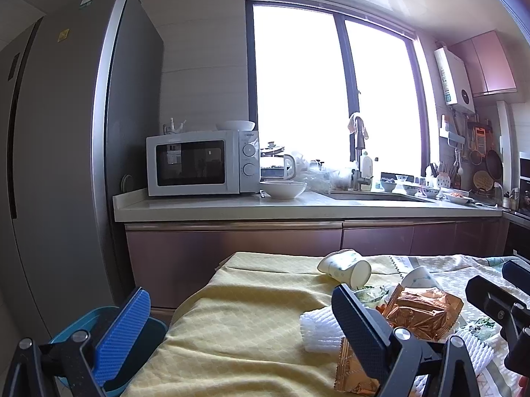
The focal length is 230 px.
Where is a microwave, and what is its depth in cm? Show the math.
Position in the image: (204, 162)
Edges: (202, 131), (204, 194)
Size in pixels = sqrt((204 - 202)^2 + (194 - 131)^2) = 63 px
Actual size: about 24.2 cm
Distance from the camera = focal length * actual size / size in pixels = 230 * 24.2 / 63 = 88.3 cm
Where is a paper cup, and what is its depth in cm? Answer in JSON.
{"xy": [347, 265], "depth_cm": 35.2}
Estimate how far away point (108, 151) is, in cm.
62.7
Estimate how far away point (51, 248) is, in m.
0.598
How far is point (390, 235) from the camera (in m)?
0.692
